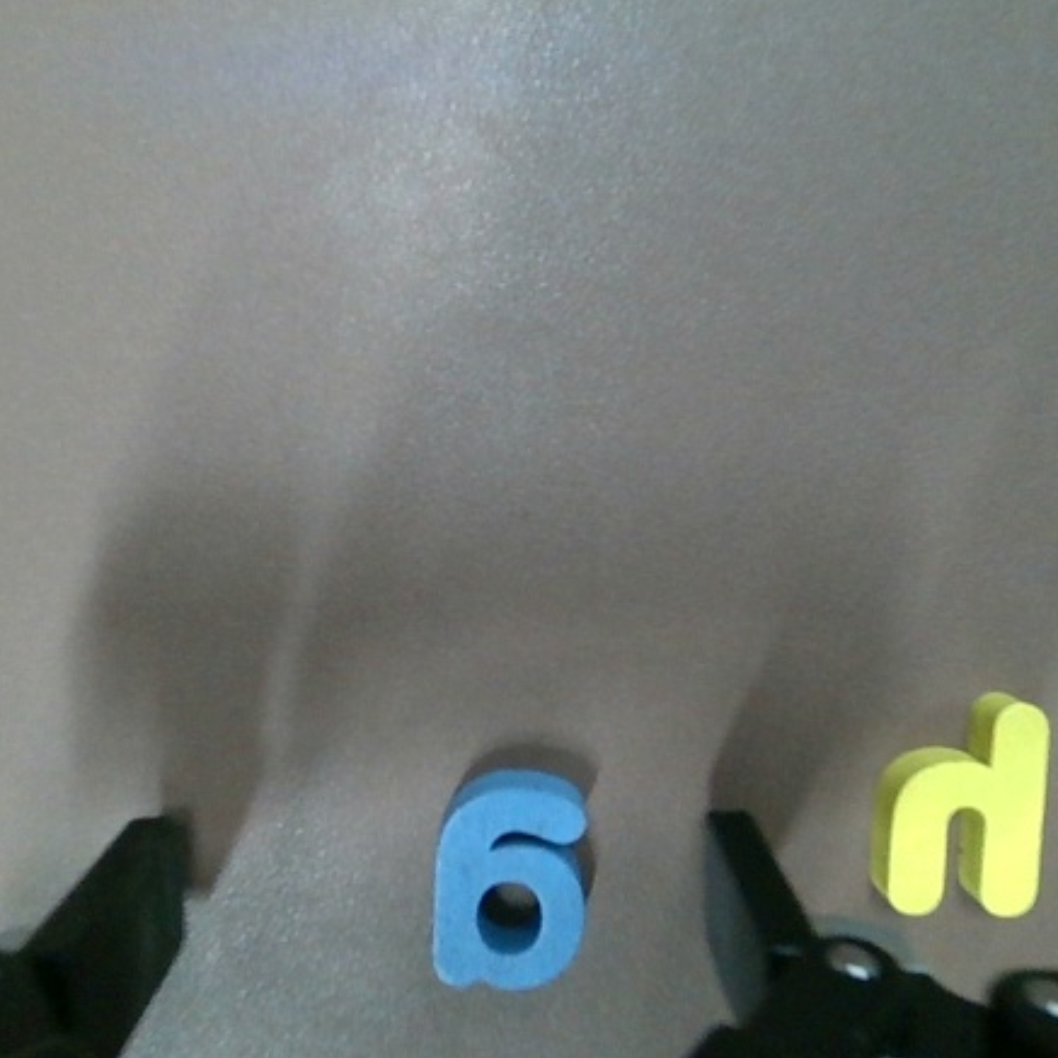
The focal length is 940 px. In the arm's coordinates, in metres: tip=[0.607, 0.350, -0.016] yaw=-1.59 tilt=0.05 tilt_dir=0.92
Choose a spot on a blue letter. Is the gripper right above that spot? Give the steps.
Blue letter: pixel (512, 877)
Going straight down, the gripper lands at: (444, 831)
Offset right in the picture ≈ 0.013 m
Offset up in the picture ≈ 0.003 m
Picture right, in the arm's axes = (cos(yaw), sin(yaw)) = (cos(-1.59), sin(-1.59)) = (-0.019, -1.000)
Picture up, in the arm's axes = (-sin(yaw), cos(yaw)) = (1.000, -0.019)
Move = offset right × picture right + offset up × picture up = 0.013 × (-0.019, -1.000) + 0.003 × (1.000, -0.019) = (0.003, -0.013) m
Target = tip + move = (0.607, 0.350) + (0.003, -0.013) = (0.610, 0.337) m
Distance to move = √(0.003² + (-0.013)²) = 0.013 m
Lined up (within 0.02 m)? 0.013 < 0.02, so yes
